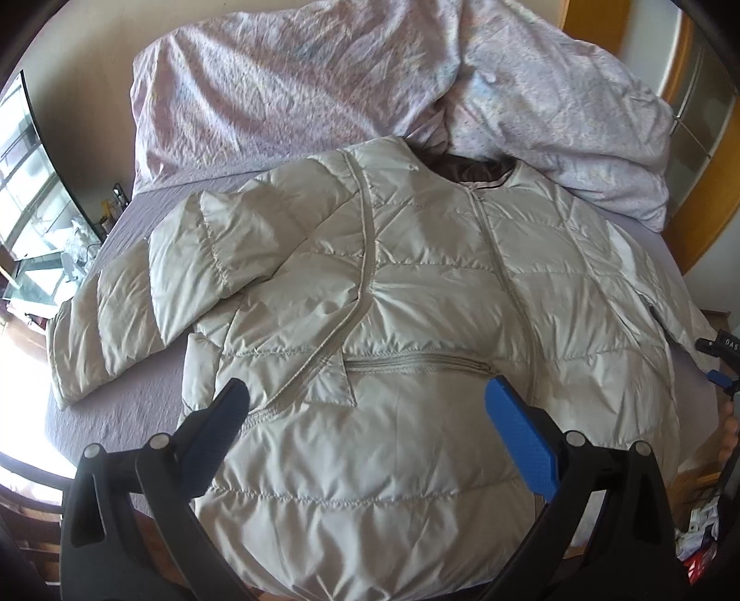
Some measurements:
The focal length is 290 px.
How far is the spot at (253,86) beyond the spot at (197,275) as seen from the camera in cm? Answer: 7.3 cm.
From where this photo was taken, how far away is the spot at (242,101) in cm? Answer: 32.2 cm.
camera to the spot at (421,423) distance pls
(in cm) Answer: 16.4 cm.
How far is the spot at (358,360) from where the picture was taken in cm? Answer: 19.4 cm.
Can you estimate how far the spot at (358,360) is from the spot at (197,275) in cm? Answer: 17.0 cm.
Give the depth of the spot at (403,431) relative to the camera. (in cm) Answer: 16.1 cm.
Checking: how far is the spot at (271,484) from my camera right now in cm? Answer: 14.9 cm.
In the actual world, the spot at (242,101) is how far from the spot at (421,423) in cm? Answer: 47.0 cm.
